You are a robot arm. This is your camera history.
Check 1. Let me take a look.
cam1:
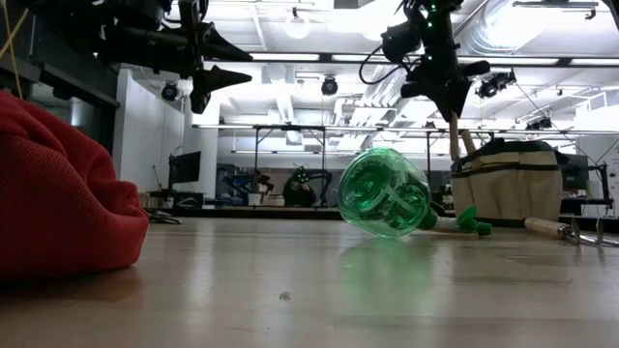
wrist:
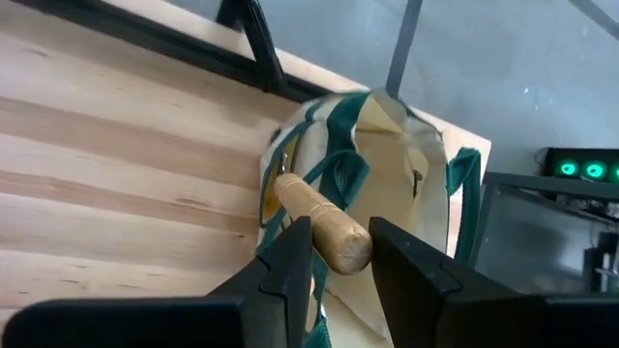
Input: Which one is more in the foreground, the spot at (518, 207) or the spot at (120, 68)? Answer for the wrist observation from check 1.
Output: spot at (120, 68)
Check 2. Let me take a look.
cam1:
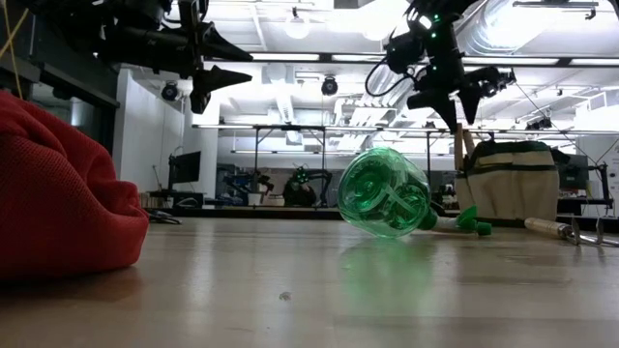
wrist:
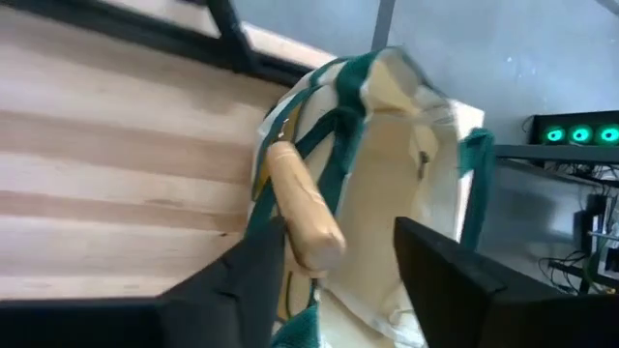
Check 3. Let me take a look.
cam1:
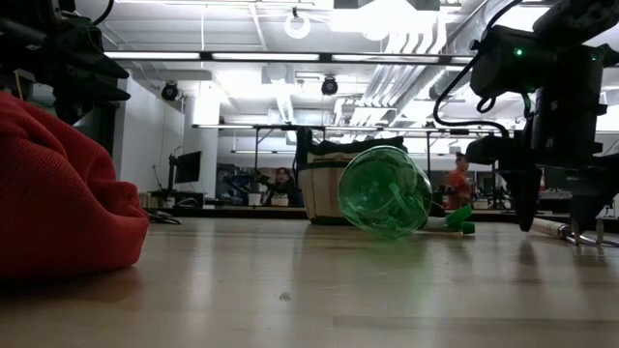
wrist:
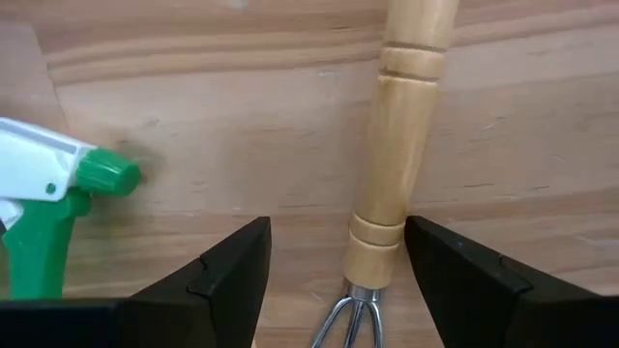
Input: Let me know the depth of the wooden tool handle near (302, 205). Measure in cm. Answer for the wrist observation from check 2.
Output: 11.0
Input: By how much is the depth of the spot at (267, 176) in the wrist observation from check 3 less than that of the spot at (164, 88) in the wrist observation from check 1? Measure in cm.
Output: 15.7
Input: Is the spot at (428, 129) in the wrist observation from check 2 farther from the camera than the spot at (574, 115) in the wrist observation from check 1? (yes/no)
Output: no
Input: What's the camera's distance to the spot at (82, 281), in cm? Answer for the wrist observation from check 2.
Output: 24.3
